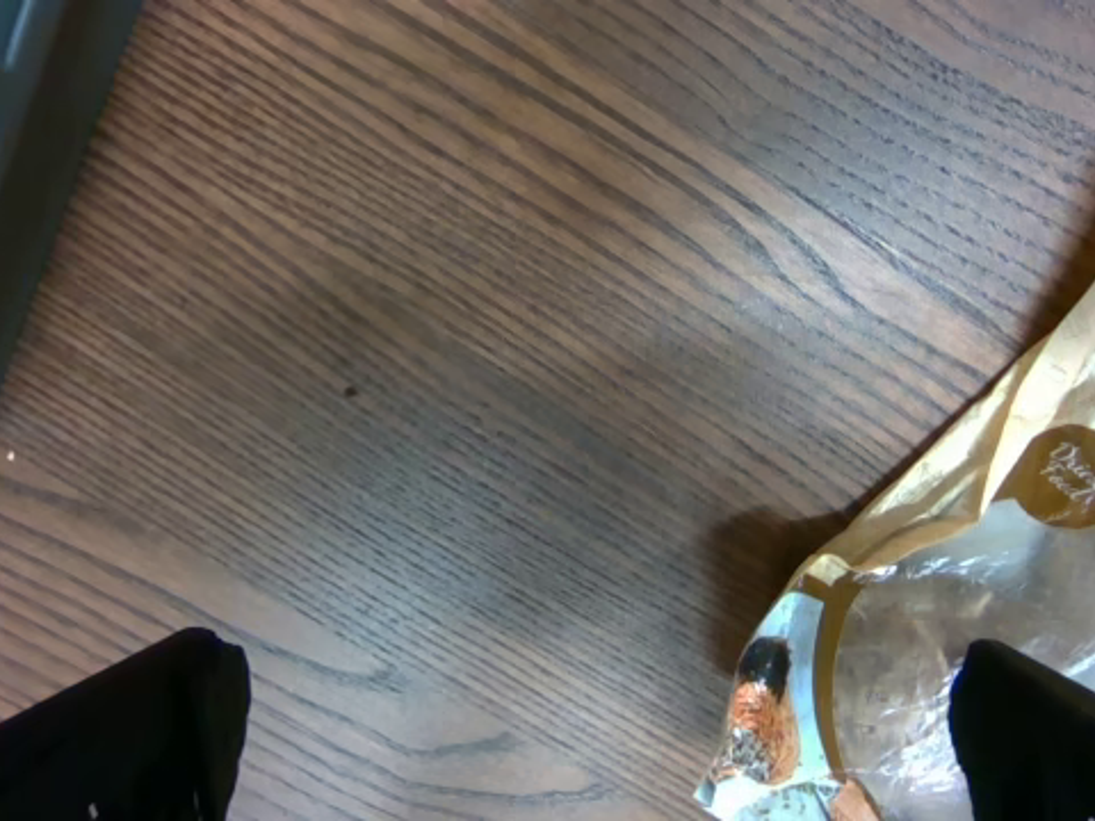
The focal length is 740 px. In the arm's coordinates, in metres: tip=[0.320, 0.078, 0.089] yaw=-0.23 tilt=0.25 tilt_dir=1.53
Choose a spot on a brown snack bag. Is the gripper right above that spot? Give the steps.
Brown snack bag: at (1093, 534)
Going straight down, the gripper lands at: (607, 462)
Error right in the image ~ 0.106 m
Error up in the image ~ -0.005 m
Image right, in the arm's axes = (cos(yaw), sin(yaw)) = (cos(-0.23), sin(-0.23)) = (0.974, -0.228)
Image up, in the arm's axes = (-sin(yaw), cos(yaw)) = (0.228, 0.974)
Move = error right * image right + error up * image up = 0.106 * (0.974, -0.228) + (-0.005) * (0.228, 0.974) = (0.102, -0.029) m
Goal = tip + move = (0.320, 0.078) + (0.102, -0.029) = (0.422, 0.049) m
Length of the move = sqrt(0.102**2 + (-0.029)**2) = 0.106 m
Lined up (within 0.02 m)? 0.106 >= 0.02, so no
